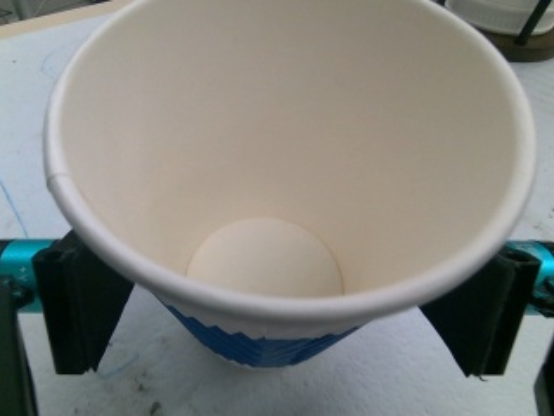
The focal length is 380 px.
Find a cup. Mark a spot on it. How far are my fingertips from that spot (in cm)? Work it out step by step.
Where the fingertips would meet: at (264, 232), depth: about 11.4 cm
Cup: at (281, 174), depth: about 11.5 cm
Forward = object depth - fingertip depth = 11.5 - 11.4 = 0.1 cm
Right of the fingertips: about 0.5 cm
Down from the fingertips: about -1.8 cm
Total distance = sqrt(forward^2 + right^2 + down^2) = sqrt(0.1^2 + 0.5^2 + (-1.8)^2) = 1.9 cm
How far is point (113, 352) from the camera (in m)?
0.126
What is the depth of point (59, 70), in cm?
24.4
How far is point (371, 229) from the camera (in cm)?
9.6
